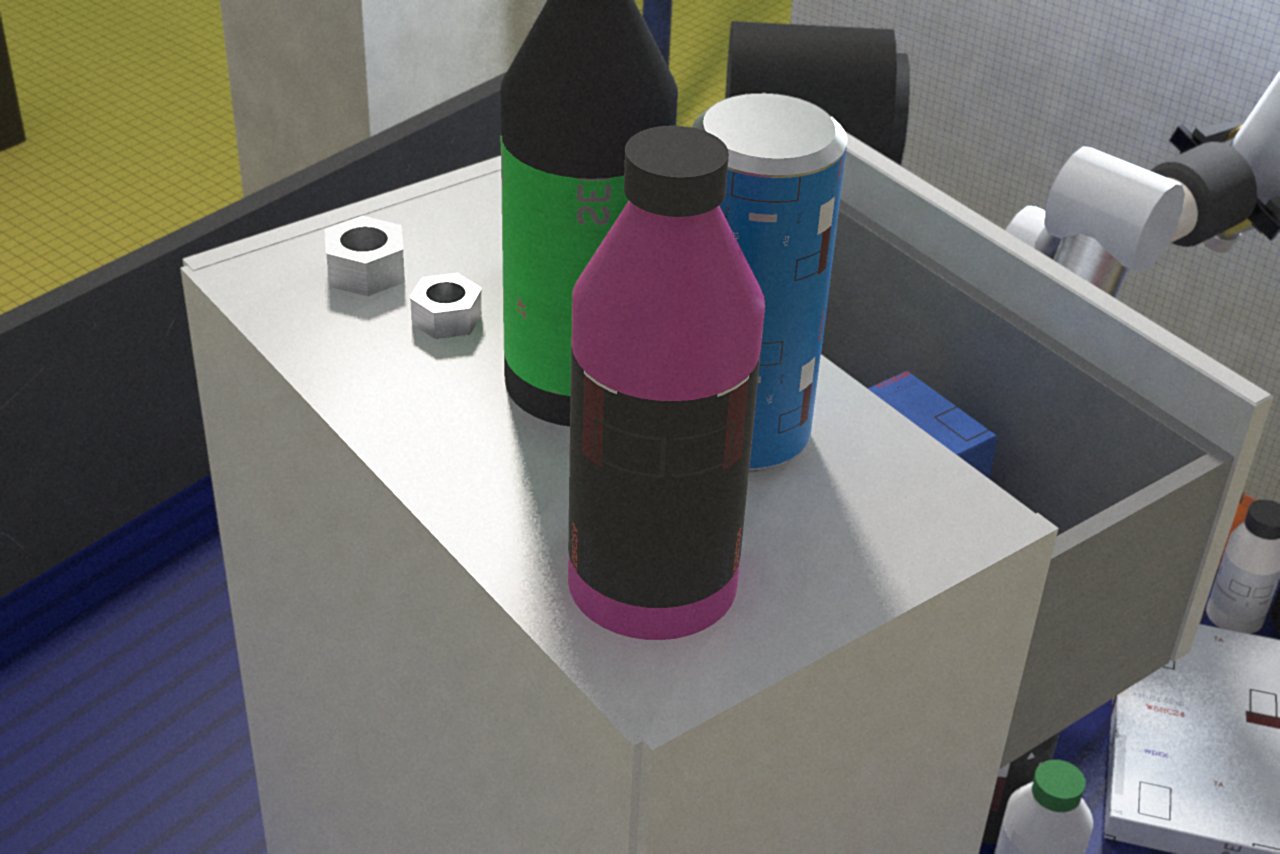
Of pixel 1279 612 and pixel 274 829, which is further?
pixel 1279 612

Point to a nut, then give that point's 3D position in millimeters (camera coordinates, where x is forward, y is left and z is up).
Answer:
(365, 256), at (736, 115, 71)

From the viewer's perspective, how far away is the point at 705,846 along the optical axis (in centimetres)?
60.6

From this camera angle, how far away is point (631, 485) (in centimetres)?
55.0

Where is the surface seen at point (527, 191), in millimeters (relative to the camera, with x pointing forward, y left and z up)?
(622, 40, 83)

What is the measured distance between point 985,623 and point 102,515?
892mm

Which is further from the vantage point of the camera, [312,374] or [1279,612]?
[1279,612]

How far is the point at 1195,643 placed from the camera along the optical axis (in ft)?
4.223

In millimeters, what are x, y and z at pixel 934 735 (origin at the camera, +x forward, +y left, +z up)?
(670, -112, -117)

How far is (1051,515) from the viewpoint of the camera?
0.842 metres

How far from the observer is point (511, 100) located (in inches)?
24.03

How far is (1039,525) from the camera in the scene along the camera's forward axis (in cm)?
64.3

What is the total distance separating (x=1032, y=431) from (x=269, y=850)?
0.488 metres

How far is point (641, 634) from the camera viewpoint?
23.18 inches

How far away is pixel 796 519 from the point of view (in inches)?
25.24

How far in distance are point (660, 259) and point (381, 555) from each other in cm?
22.0

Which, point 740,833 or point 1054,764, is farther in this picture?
point 1054,764

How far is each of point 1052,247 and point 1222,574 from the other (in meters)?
0.307
